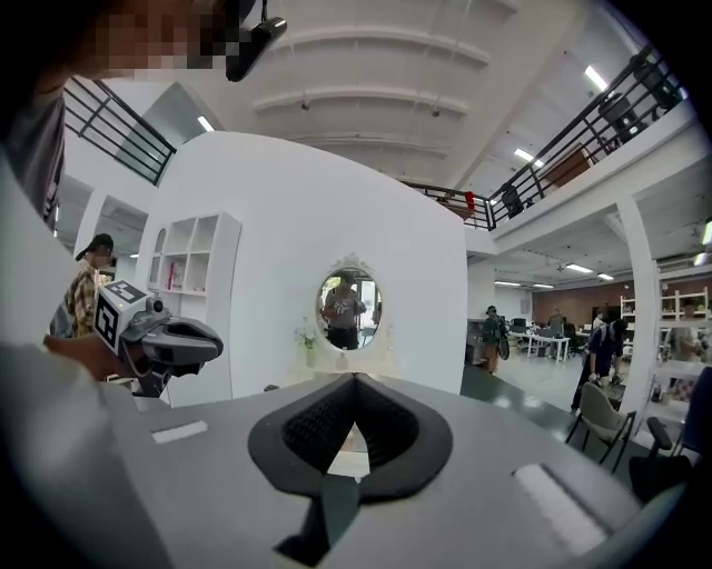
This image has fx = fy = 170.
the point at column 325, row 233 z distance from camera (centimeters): 119.5
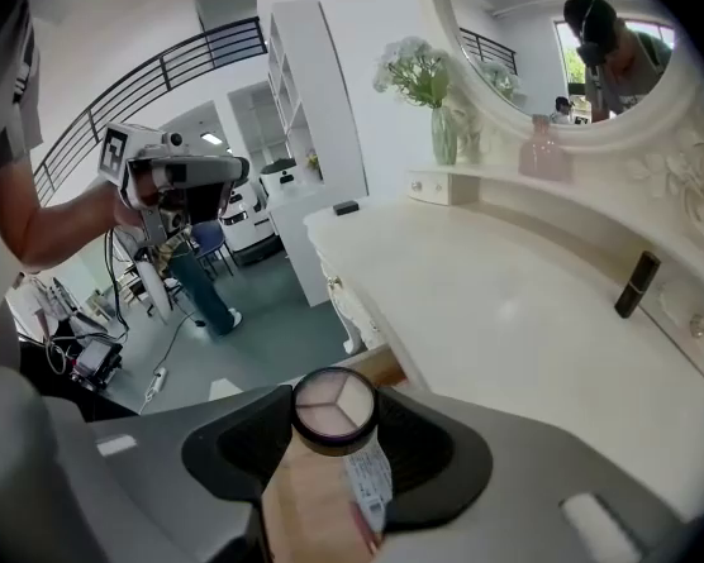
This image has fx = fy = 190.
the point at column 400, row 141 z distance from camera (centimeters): 60.9
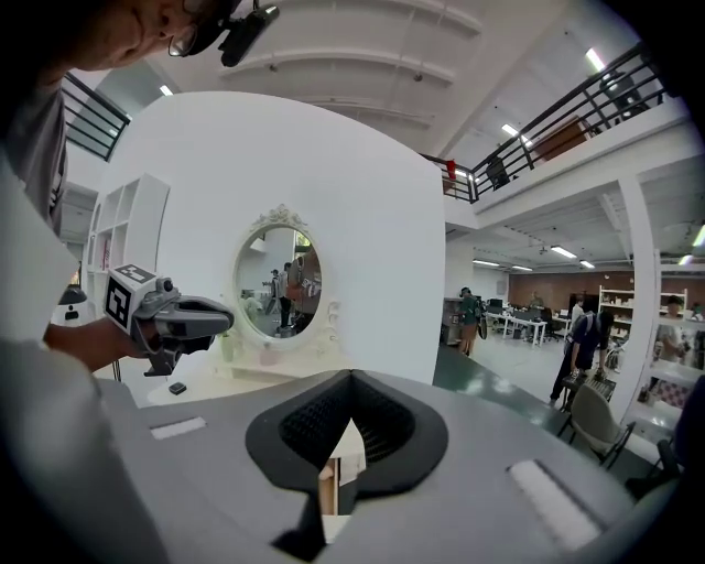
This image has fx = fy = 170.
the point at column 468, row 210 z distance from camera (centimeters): 241.8
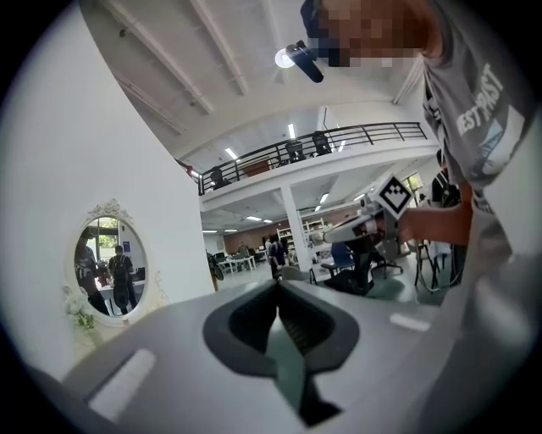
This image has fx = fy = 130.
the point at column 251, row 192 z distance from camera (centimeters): 316.7
